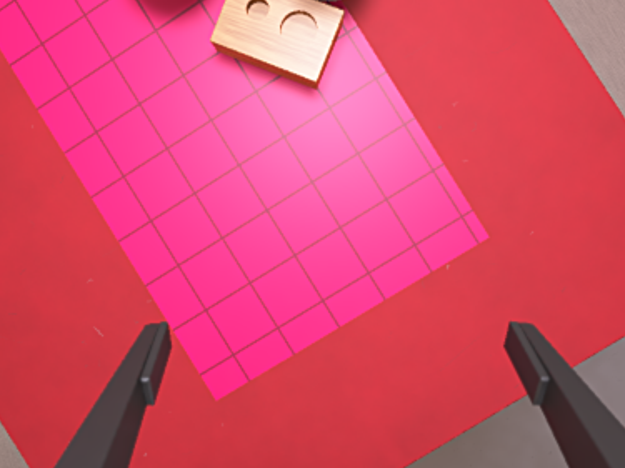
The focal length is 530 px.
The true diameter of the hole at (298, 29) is 31 millimetres.
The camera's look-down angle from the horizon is 87°.
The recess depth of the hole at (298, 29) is 9 millimetres.
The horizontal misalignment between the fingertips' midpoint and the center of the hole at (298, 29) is 186 millimetres.
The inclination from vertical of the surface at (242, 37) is 90°.
